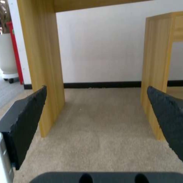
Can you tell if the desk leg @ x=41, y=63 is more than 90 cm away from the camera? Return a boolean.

false

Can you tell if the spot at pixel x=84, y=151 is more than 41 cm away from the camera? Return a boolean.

true

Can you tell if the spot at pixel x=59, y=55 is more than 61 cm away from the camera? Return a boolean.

true

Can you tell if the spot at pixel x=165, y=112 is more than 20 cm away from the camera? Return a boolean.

false

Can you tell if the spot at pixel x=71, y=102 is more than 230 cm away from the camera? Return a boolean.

false

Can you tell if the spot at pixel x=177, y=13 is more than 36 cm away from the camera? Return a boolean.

true

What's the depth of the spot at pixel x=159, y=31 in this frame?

approx. 61.1 cm

